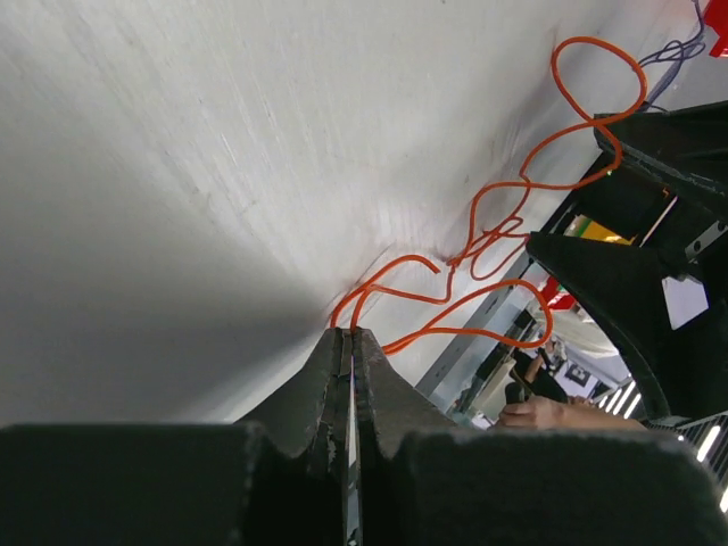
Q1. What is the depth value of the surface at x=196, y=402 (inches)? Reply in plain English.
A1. The depth at the surface at x=196, y=402 is 4.6 inches.

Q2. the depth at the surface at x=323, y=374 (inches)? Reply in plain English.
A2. The surface at x=323, y=374 has a depth from the camera of 4.0 inches.

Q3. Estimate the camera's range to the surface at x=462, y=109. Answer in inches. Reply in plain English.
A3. In camera coordinates, the surface at x=462, y=109 has a depth of 5.7 inches.

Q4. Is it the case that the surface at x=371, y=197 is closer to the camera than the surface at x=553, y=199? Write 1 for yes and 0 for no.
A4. 1

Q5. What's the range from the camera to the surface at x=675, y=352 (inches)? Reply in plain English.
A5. The z-distance from the camera to the surface at x=675, y=352 is 10.5 inches.

